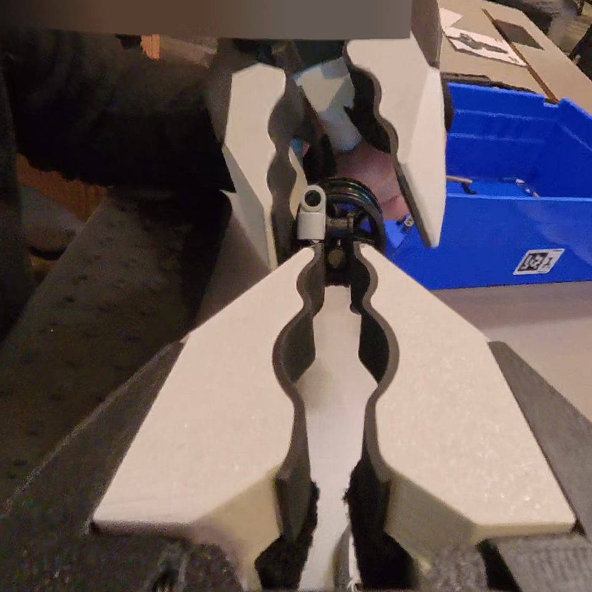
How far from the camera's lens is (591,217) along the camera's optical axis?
376mm

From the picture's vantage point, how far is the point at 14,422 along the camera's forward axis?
0.826 feet

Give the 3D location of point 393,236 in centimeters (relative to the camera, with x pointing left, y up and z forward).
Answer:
(-7.8, 4.6, 37.0)

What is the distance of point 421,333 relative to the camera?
0.095 metres

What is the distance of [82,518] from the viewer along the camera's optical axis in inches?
2.62

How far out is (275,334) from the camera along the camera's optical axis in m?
0.097

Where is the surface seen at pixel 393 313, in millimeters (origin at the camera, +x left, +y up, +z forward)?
(-21, -3, 101)

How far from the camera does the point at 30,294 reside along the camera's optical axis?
30.9cm

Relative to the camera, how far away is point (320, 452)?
285 mm

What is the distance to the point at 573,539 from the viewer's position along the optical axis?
0.059 metres

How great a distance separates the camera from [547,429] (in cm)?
7.3
